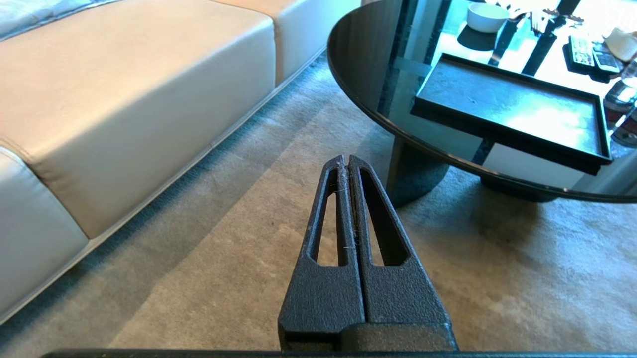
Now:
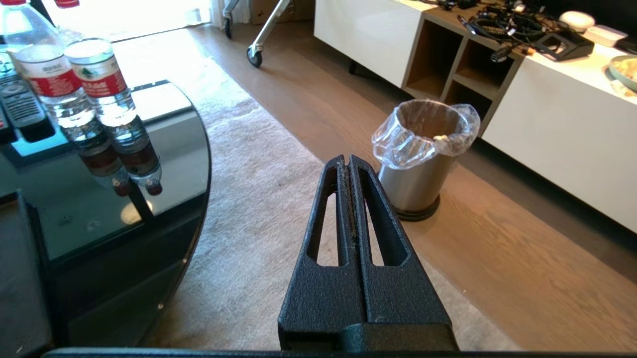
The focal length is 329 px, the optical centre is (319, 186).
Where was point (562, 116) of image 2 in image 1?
out of view
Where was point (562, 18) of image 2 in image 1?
out of view
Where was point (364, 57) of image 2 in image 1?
hidden
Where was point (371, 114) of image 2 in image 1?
hidden
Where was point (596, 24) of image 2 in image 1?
out of view
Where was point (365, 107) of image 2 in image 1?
hidden
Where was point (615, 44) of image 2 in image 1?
out of view
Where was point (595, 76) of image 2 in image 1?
out of view
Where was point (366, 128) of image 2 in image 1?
hidden
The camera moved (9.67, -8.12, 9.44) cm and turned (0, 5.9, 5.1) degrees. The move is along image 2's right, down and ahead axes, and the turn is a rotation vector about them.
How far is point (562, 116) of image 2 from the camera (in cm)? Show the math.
In image 1: out of view, so can't triangulate
Depth ~ 90.2 cm
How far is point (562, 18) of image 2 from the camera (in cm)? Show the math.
In image 1: out of view, so can't triangulate
Depth ~ 105.5 cm
